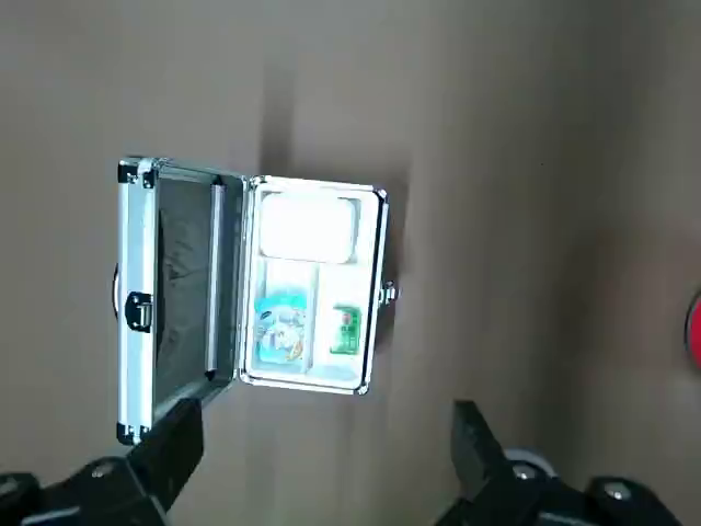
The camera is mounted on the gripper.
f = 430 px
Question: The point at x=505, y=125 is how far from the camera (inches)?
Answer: 23.0 inches

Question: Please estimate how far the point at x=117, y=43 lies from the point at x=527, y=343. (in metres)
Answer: 0.725 metres

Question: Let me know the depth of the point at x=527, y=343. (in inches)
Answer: 24.6 inches

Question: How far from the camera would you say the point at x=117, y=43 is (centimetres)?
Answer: 58.7 centimetres

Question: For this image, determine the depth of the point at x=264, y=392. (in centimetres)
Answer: 65.2 centimetres

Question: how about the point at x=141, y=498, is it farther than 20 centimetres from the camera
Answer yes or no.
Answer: No

